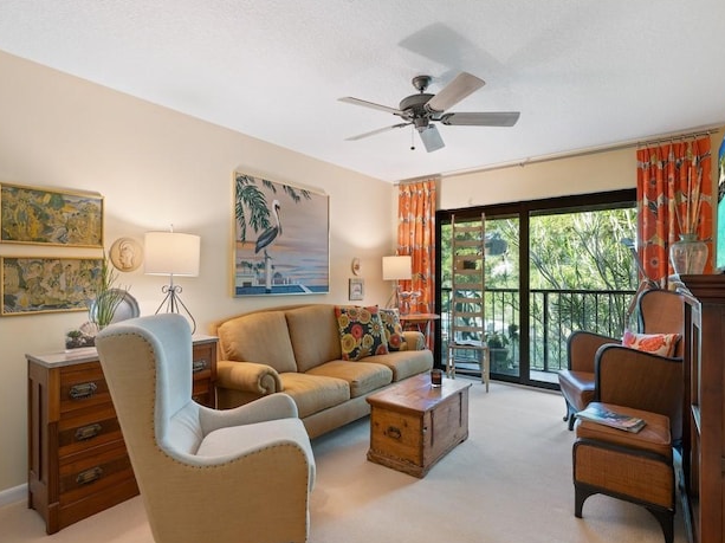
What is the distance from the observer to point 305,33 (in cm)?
200

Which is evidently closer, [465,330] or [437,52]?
[437,52]

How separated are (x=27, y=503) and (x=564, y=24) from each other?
3817 millimetres

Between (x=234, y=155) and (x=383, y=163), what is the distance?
5.58 ft

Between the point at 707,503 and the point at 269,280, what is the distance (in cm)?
315

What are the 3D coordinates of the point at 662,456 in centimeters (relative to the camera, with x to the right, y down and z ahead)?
(141, 87, 179)

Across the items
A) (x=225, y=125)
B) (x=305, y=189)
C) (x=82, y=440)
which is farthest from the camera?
(x=305, y=189)

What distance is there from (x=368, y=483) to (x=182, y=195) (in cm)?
243

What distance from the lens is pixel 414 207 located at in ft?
16.4

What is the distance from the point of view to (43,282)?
2.24m

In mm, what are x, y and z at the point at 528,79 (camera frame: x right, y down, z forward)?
(1053, -1218, 2457)

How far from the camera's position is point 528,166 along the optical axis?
4.23 meters

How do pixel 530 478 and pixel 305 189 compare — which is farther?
pixel 305 189

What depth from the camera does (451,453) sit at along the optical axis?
8.76ft

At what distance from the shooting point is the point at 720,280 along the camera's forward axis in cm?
124

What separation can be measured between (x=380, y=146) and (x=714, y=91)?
2.48m

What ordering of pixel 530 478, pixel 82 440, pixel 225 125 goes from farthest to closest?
1. pixel 225 125
2. pixel 530 478
3. pixel 82 440

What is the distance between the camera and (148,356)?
1.36m

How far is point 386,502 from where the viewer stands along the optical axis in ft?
6.85

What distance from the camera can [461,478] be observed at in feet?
7.69

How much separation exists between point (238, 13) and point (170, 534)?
223 centimetres

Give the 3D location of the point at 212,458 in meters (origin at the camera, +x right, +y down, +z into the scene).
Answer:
(-0.56, 0.70, 1.42)

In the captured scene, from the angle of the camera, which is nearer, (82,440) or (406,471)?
(82,440)
